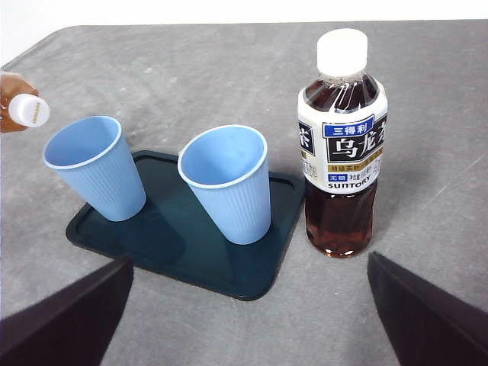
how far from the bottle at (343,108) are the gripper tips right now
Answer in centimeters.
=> approximately 13.4 cm
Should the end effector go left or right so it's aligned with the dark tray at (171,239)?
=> left
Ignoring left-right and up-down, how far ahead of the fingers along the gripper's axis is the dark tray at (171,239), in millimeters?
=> approximately 230 mm
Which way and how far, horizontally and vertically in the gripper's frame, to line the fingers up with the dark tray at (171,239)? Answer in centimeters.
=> 8.7 cm to the left / 12.6 cm down
